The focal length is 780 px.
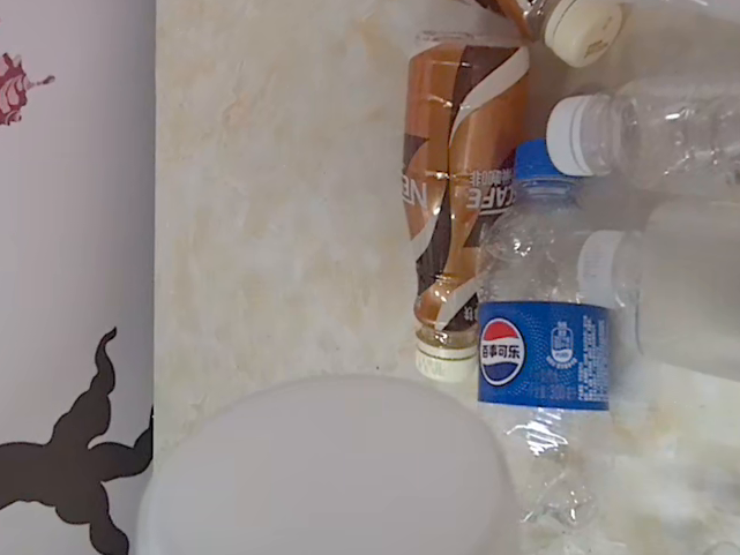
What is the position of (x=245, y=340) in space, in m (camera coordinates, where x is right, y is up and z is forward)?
(-0.097, -0.043, 0.598)

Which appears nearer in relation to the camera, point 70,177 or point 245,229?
point 245,229

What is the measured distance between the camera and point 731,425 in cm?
32.4

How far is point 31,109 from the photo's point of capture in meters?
0.705

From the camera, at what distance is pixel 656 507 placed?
0.350 metres

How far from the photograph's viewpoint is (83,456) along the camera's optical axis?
749 mm

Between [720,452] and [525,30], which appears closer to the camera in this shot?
[720,452]

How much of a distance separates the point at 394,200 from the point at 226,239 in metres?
0.198

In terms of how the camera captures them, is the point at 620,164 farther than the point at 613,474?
No

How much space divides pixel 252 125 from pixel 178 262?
15.3 cm

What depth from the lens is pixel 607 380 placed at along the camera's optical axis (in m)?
0.364

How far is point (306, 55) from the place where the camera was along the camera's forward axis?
1.761ft

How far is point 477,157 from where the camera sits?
360 mm

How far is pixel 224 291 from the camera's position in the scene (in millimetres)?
624

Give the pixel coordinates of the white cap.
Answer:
(328,515)

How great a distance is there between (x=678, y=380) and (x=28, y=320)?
0.581m

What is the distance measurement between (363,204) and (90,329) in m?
0.379

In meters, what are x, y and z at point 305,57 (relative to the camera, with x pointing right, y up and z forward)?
(-0.047, 0.147, 0.537)
